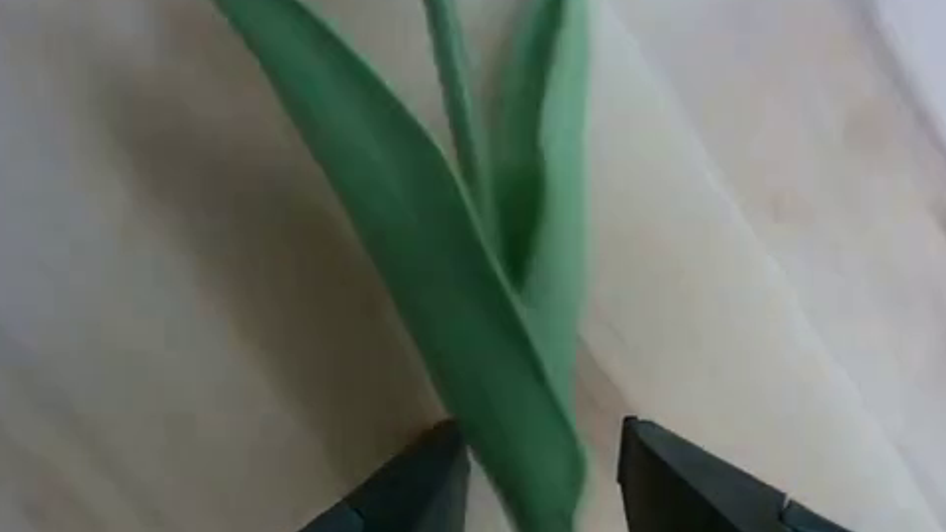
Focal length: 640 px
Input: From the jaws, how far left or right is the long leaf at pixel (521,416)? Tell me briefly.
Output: Approximately 0.4 centimeters left.
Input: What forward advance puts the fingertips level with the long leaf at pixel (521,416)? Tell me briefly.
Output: I'd say 0.5 centimeters.
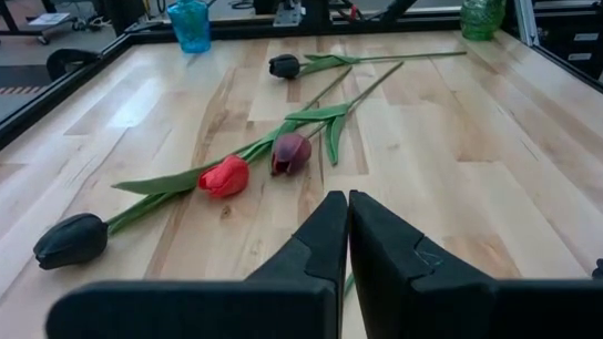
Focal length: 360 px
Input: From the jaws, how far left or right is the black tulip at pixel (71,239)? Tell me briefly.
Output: Approximately 18.3 centimeters left.
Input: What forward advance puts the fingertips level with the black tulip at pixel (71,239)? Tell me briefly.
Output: I'd say 11.6 centimeters.
